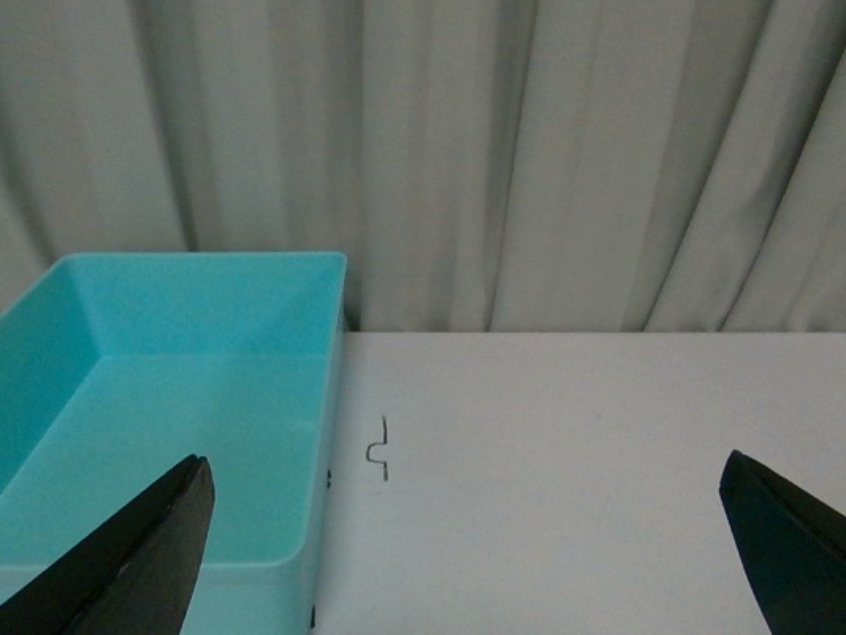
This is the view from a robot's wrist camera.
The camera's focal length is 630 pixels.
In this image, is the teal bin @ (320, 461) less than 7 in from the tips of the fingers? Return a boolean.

false

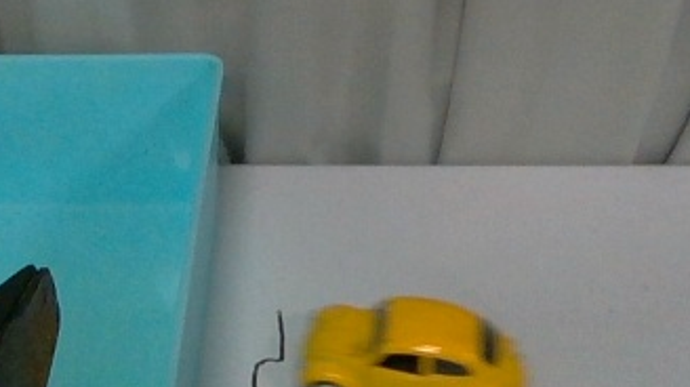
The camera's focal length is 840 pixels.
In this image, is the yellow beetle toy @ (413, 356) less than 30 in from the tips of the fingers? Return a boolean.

true

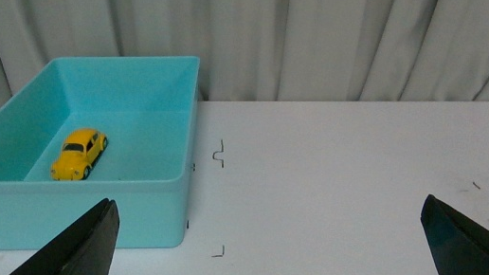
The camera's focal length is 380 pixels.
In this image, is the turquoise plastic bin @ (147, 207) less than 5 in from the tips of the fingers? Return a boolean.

false

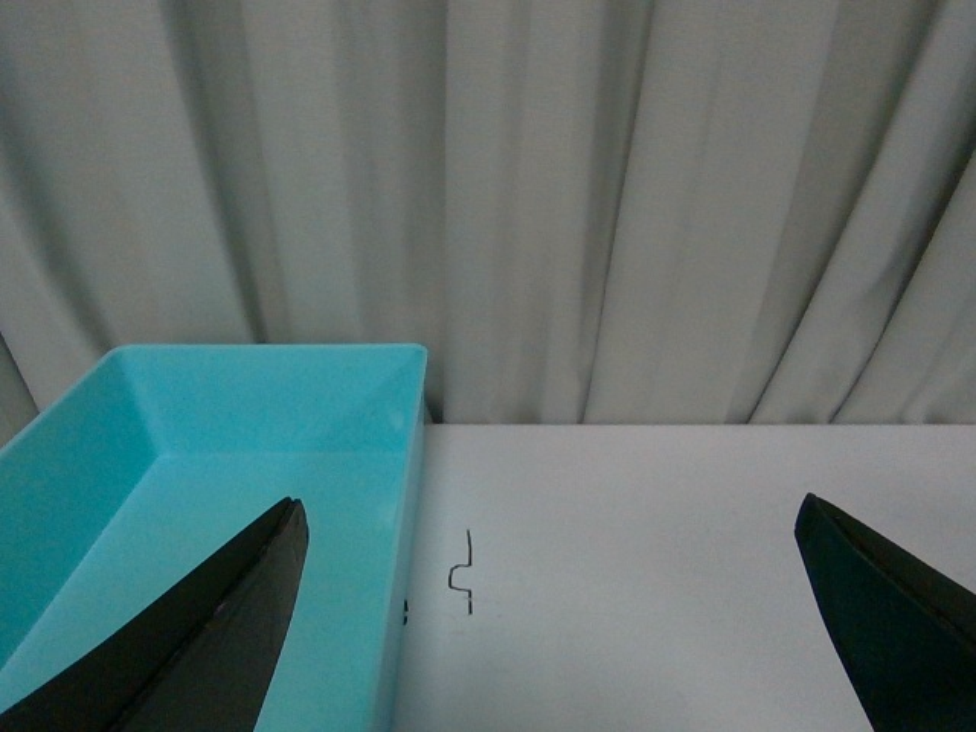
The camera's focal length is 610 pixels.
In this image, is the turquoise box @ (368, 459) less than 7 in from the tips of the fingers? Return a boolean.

false

